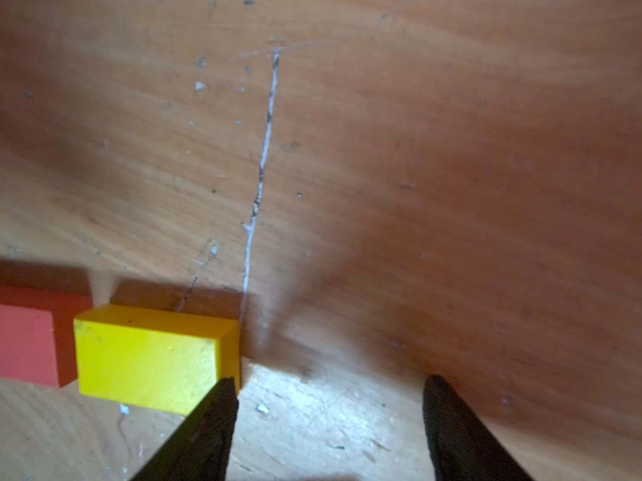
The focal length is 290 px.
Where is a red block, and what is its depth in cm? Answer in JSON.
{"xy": [2, 328], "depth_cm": 11.7}
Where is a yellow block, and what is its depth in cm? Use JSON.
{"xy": [153, 359], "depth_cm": 10.0}
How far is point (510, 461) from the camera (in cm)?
6.2
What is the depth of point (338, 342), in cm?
10.5
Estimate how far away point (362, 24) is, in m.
0.092
